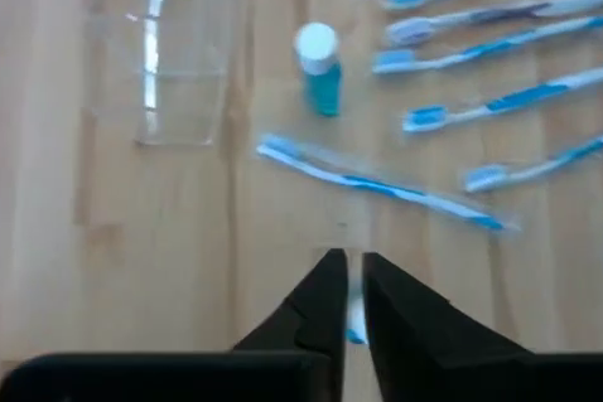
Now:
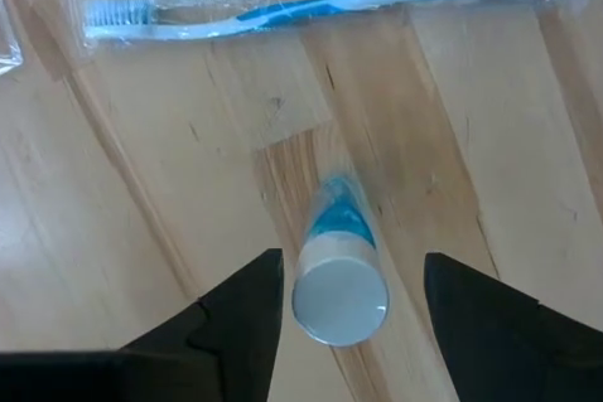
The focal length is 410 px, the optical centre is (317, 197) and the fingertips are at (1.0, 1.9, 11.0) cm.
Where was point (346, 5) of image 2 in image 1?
[399, 194]
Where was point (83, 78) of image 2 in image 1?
[238, 166]
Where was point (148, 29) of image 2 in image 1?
[294, 161]
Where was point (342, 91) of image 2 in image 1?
[380, 234]
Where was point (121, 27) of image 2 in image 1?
[280, 154]
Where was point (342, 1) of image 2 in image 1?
[399, 192]
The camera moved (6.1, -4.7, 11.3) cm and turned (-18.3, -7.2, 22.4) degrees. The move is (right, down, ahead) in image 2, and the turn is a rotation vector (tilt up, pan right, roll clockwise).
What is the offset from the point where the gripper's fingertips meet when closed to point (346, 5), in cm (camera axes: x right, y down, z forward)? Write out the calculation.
In image 1: (399, 194)
Lens distortion: small
Corrected for the turn = (399, 194) rotated by (18.3, 7.2, -22.4) degrees = (426, 13)
Parallax in x = 426 - 346 = 80 px
Pixels from centre = 426 - 317 = 109 px
Depth = (focal length * move right - pixels from centre * move ahead) / parallax = (410 * 6.1 - 109 * 11.3) / 80 = (2501 - 1231.7) / 80 = 1269.3 / 80 = 15.9 cm
Right of the camera = (x - centre x) * depth / focal length = (346 - 317) * 15.9 / 410 = 1.1 cm
Down from the camera = (y - centre y) * depth / focal length = (5 - 197) * 15.9 / 410 = -7.4 cm
From the fingertips = (right, down, depth) - fingertips = (1.1, -7.4, 15.9) - (1.0, 1.9, 11.0) = (0.1, -9.3, 4.9) cm
Between the fingers? no
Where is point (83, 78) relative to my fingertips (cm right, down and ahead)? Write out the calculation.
In image 1: (238, 166)
Lens distortion: small
Corrected for the turn = (238, 166) rotated by (18.3, 7.2, -22.4) degrees = (254, 57)
Parallax in x = 254 - 83 = 171 px
Pixels from centre = 254 - 317 = -63 px
Depth = (focal length * move right - pixels from centre * move ahead) / parallax = (410 * 6.1 - (-63) * 11.3) / 171 = (2501 - (-711.9)) / 171 = 3212.9 / 171 = 18.8 cm
Right of the camera: about -10.9 cm
Down from the camera: about -5.5 cm
From the fingertips = (right, down, depth) - fingertips = (-10.9, -5.5, 18.8) - (1.0, 1.9, 11.0) = (-11.9, -7.4, 7.8) cm
Between the fingers? no
